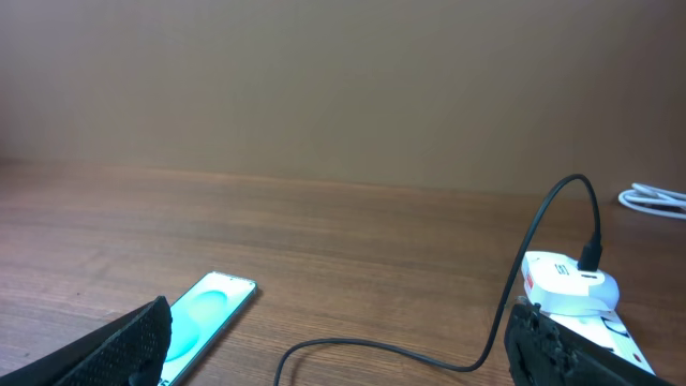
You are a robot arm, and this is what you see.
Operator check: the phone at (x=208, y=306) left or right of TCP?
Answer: Horizontally, the phone at (x=208, y=306) is offset from the gripper to the left.
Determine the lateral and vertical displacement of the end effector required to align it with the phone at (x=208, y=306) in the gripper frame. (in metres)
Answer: Aligning the claw with the phone at (x=208, y=306) in gripper coordinates takes 0.135 m to the left and 0.180 m down.
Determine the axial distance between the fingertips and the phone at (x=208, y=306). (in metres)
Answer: To be level with the phone at (x=208, y=306), the gripper must still advance 0.199 m.
